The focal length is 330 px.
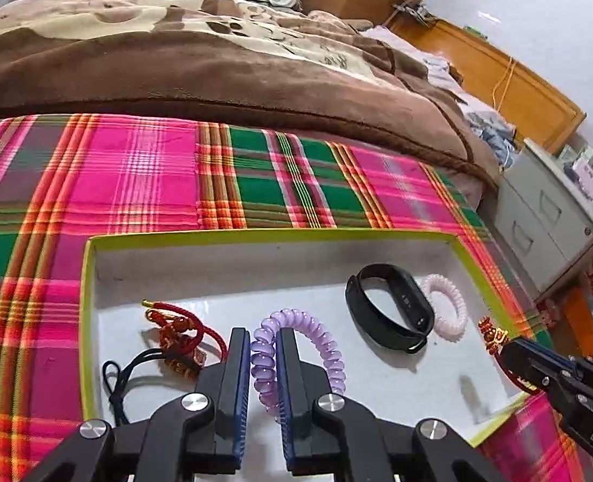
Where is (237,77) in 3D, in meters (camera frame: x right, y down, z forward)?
(-0.111, -0.324, 0.592)

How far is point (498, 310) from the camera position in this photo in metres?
0.23

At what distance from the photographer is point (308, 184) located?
0.29 meters

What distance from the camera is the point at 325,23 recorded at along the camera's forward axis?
3.869 feet

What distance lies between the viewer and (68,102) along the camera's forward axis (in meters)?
0.42

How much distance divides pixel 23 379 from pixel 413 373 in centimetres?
22.3

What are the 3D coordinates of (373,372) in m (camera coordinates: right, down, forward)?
(0.047, 0.078, 0.184)

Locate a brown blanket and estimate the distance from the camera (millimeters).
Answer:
(161,63), 527 millimeters

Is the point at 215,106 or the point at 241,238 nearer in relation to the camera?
the point at 241,238

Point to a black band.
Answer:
(390, 314)

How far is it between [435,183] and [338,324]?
0.946 ft

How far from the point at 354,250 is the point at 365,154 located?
19.6 cm

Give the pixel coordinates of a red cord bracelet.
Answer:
(183, 341)

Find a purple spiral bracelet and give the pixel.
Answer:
[312, 339]

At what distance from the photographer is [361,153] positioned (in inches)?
14.90

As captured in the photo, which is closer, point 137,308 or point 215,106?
point 137,308

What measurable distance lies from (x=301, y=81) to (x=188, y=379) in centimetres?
68.4

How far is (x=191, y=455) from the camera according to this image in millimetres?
58

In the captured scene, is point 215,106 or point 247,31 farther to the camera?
point 247,31

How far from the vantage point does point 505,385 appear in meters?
0.21

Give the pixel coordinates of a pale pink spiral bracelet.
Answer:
(450, 314)

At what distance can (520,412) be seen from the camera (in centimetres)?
20.3
